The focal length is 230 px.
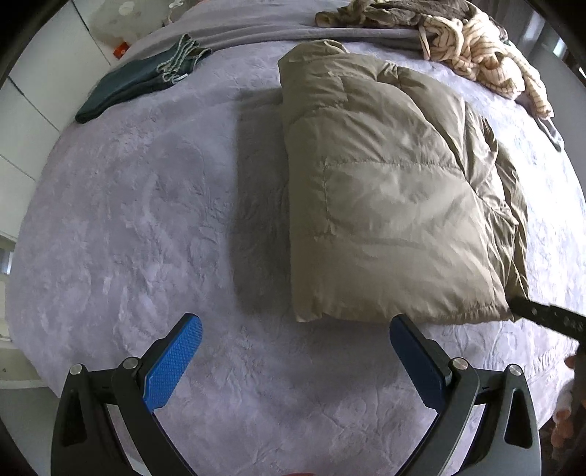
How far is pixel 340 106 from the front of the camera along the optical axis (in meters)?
0.186

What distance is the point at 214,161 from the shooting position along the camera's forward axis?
0.287 metres

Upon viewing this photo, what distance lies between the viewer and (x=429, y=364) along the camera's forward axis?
67mm

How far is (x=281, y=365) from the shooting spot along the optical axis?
219 millimetres

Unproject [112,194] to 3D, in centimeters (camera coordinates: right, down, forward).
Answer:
(-31.0, -9.5, 29.1)

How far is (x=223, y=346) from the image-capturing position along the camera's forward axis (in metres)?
0.227

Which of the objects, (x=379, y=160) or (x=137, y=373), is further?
(x=379, y=160)

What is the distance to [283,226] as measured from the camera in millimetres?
259

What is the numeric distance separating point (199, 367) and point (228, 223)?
176 millimetres

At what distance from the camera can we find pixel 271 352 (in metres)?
0.224

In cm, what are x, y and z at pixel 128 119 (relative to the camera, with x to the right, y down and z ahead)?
(-36.5, -29.1, 34.0)

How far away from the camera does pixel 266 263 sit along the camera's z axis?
0.818 ft

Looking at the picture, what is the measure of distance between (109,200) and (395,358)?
48.3cm

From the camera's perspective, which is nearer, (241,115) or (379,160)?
(379,160)

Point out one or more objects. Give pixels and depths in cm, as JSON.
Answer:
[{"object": "folded dark green garment", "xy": [139, 84], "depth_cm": 33.9}, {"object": "lilac bed cover", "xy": [146, 227], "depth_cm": 27.1}, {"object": "beige puffer jacket", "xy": [384, 190], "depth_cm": 16.5}]

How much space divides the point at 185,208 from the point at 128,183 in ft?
0.476

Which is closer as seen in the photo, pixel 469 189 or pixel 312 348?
pixel 469 189

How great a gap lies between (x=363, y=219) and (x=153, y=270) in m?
0.256
